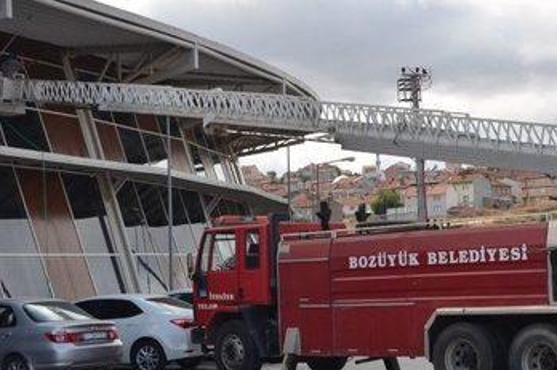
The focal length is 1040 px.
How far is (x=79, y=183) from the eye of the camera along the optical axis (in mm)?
28938

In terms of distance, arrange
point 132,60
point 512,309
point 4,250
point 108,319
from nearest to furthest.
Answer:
point 512,309
point 108,319
point 4,250
point 132,60

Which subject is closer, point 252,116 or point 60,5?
point 60,5

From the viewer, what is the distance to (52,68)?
30085 mm

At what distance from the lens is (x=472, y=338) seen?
14035mm

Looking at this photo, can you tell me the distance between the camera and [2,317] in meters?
17.5

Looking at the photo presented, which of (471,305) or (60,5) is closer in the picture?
(471,305)

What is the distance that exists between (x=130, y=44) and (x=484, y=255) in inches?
742

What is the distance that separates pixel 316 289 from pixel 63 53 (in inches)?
662

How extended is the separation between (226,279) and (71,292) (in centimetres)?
1042

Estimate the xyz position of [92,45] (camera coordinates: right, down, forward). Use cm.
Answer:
(-544, -407, 3071)

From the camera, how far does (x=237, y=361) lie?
17299mm

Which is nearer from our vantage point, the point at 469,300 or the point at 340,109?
the point at 469,300

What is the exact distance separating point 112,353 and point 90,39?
47.6 ft

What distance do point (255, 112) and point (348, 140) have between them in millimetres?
4271

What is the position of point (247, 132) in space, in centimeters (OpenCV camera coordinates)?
(-120, -203, 4029)

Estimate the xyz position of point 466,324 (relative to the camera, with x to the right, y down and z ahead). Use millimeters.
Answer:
(2571, 1903, 14188)

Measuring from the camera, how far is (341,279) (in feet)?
52.2

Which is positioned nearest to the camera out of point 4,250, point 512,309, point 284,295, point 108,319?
point 512,309

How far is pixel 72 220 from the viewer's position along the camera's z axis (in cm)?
2814

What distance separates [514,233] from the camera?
13899mm

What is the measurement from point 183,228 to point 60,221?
685cm

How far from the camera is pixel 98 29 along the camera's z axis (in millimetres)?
28444
